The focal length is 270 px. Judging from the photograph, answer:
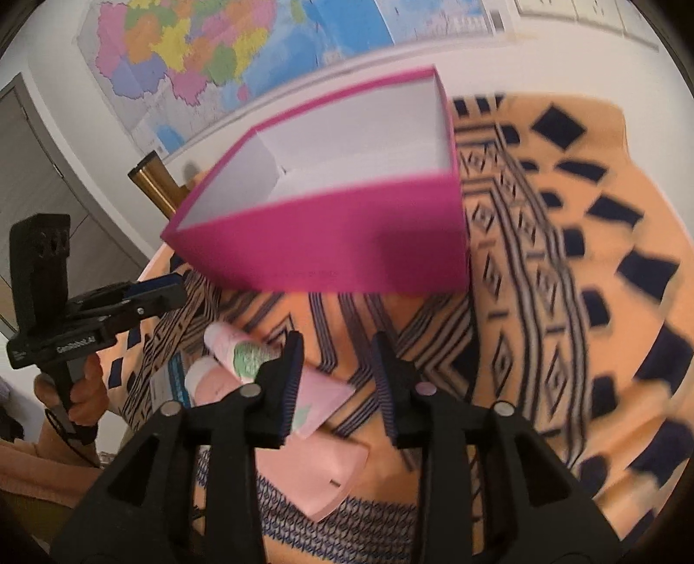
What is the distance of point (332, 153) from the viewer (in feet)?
1.247

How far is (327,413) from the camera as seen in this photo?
0.500 ft

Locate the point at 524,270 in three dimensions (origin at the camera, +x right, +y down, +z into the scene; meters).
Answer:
(0.142, -0.001, 0.165)

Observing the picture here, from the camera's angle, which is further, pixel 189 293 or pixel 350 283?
pixel 189 293

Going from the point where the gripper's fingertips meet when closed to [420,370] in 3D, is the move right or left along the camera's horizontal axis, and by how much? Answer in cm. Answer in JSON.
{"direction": "right", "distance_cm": 5.4}

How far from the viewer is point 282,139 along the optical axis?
1.237 feet

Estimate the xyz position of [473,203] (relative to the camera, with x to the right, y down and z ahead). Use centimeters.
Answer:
(13.5, -6.8, 23.2)

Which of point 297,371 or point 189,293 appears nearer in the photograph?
point 297,371

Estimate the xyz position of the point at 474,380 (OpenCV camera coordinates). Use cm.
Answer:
(8.5, 6.7, 13.9)

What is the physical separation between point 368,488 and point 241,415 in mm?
116

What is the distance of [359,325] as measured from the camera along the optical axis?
204 millimetres

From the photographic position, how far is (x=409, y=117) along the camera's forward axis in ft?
0.972

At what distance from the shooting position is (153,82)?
1.257ft

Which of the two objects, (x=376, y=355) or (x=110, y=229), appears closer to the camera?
(x=376, y=355)

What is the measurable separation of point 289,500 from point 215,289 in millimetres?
260

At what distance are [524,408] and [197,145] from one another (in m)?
0.713

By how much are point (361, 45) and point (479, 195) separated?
25.4cm

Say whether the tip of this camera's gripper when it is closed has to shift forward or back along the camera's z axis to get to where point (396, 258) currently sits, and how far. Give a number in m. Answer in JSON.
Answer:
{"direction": "forward", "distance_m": 0.042}

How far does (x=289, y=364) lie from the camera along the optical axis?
92mm

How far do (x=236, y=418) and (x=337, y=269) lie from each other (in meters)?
0.148

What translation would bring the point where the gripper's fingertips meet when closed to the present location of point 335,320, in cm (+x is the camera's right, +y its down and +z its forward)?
(-0.2, 0.3, 8.8)

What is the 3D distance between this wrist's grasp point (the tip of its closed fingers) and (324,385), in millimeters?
58

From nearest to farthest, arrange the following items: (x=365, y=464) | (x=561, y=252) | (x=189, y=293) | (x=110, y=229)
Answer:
(x=365, y=464), (x=561, y=252), (x=189, y=293), (x=110, y=229)

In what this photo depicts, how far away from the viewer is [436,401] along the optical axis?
6.9 centimetres

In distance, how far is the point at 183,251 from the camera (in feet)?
0.838

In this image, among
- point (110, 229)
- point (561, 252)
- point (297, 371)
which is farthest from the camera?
point (110, 229)

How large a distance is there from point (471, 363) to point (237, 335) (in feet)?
0.604
